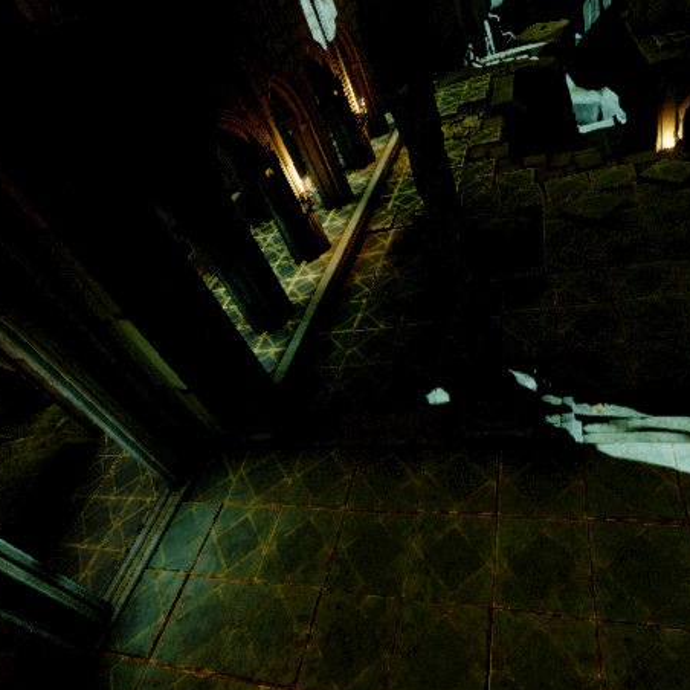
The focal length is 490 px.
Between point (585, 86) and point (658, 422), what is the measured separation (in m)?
35.8

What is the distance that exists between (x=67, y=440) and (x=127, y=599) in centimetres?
483

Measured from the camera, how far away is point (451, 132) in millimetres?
18630

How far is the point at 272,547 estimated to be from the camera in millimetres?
7410

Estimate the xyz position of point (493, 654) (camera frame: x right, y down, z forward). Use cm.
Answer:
(164, 332, 534)

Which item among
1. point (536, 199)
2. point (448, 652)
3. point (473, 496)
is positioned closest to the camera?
point (448, 652)

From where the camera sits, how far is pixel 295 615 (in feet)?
21.4

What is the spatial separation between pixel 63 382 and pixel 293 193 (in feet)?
25.9

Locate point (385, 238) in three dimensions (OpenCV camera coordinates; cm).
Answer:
(127, -319, 1437)

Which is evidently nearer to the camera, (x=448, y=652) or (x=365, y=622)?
(x=448, y=652)

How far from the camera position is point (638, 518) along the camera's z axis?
18.4 feet

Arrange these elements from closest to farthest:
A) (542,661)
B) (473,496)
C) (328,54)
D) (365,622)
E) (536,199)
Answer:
(542,661) < (365,622) < (473,496) < (536,199) < (328,54)

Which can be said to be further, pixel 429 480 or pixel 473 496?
pixel 429 480

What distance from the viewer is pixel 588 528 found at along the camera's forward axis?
579cm

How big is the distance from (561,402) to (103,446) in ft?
32.0

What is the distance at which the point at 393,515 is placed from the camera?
23.0ft

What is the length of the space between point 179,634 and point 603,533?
18.6 ft

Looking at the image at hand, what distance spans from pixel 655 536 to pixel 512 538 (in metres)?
1.63

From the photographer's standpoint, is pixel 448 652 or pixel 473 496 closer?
pixel 448 652

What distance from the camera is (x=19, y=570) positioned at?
6.52 m

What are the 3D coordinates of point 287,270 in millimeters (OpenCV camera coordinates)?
(-1594, -2199, 14427)

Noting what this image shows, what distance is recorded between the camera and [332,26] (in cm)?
1607

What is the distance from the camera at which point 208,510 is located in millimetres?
8342
